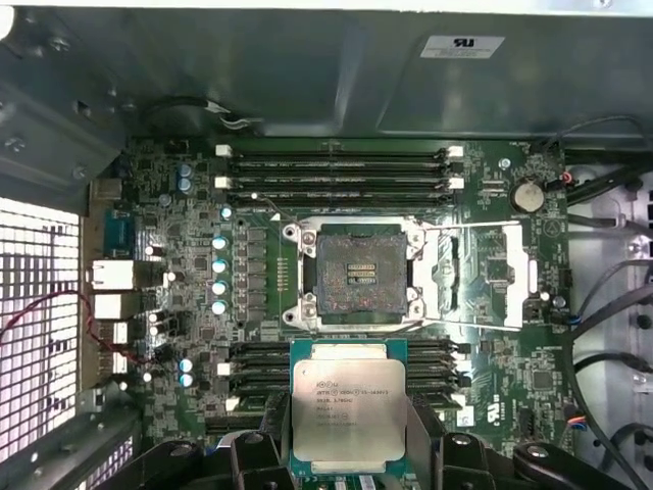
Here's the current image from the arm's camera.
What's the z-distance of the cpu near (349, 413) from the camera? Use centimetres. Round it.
15 cm.

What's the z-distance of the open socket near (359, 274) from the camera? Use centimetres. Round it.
27 cm.

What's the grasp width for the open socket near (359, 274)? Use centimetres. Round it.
9 cm.

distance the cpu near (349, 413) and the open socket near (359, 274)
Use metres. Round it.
0.12 m.

